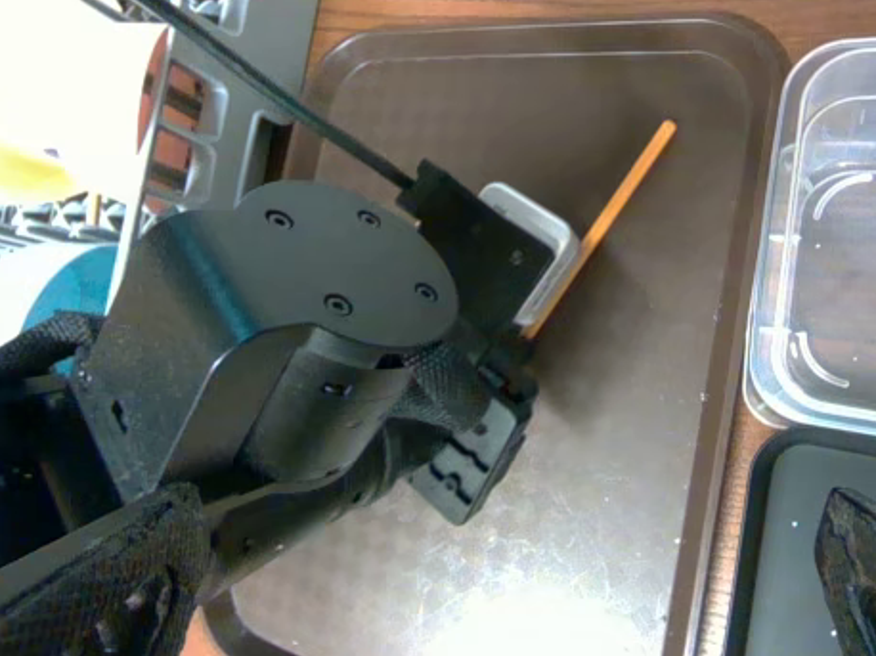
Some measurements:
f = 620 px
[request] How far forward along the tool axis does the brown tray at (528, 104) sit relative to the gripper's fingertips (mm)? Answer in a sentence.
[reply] Along the tool axis, the brown tray at (528, 104) sits beyond the tool tip by 312 mm.
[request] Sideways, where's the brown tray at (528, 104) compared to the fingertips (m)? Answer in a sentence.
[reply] For the fingers to line up with the brown tray at (528, 104), the hand should shift 0.013 m right.
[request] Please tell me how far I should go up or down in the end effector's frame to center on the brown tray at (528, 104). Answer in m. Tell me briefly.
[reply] Shift 0.031 m up.
